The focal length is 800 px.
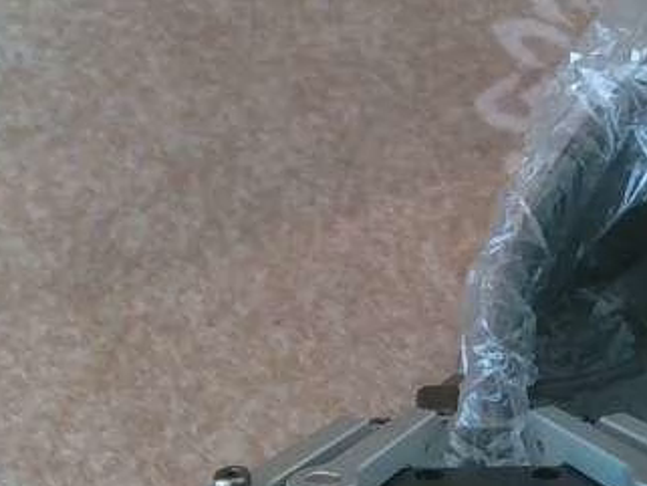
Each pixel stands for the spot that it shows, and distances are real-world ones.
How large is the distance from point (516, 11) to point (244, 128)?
7.72 inches

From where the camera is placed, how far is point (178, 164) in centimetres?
47.6

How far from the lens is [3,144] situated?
0.48 m

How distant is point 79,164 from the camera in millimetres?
478

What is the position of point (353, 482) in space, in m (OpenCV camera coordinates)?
(0.005, 0.041, 0.136)

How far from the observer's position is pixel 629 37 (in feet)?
0.56

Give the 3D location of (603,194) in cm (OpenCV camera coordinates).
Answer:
(6.3, -1.1, 17.1)

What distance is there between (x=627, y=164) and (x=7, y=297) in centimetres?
36.8

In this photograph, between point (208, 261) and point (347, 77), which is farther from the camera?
point (347, 77)

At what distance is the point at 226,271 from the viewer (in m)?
0.45

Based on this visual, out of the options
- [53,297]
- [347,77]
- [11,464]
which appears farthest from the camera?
[347,77]

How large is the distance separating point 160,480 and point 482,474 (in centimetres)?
29.6

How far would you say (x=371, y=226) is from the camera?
458 mm

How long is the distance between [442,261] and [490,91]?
0.12 metres

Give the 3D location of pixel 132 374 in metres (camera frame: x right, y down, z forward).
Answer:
(-0.098, 0.068, 0.432)

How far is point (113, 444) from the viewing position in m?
0.42

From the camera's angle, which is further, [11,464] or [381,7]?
[381,7]

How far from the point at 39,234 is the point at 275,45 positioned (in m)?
0.18

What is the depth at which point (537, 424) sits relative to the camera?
6.17 inches

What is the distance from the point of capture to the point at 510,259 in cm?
16.3

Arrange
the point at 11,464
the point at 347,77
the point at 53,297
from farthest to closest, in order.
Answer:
the point at 347,77
the point at 53,297
the point at 11,464

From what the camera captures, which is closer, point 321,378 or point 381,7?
point 321,378

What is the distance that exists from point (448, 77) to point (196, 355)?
0.23 m
